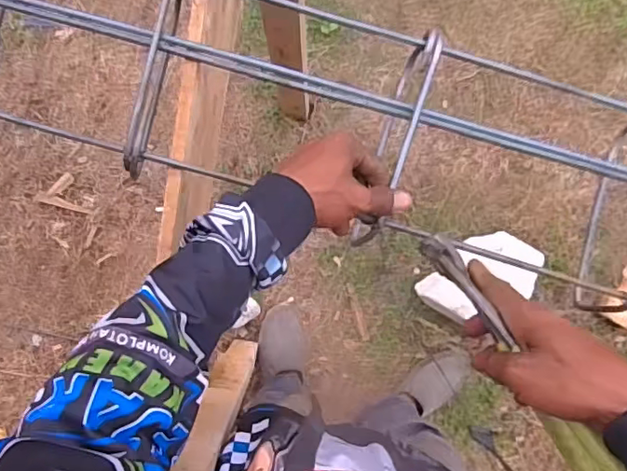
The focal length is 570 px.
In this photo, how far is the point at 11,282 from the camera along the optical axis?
1.233m

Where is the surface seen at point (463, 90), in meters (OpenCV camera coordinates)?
(0.309, -0.307, 1.370)

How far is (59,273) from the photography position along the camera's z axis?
124.4 cm

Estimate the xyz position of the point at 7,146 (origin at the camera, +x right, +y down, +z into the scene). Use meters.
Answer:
(-0.716, -0.204, 1.233)

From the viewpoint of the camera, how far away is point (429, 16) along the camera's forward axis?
54.16 inches

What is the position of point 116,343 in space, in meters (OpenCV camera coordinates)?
(-0.122, 0.067, 0.326)

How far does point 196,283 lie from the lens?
1.205 ft

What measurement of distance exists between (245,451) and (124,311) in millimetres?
212

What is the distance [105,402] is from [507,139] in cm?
41.3

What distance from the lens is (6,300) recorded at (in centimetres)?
123.8

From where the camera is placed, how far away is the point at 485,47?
139.1 centimetres

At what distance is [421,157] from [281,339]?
1.686 feet

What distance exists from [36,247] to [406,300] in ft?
2.845

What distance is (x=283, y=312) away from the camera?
126.6 cm

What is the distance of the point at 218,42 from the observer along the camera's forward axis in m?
0.586

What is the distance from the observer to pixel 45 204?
123.9 centimetres

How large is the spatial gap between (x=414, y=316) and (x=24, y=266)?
0.914 m
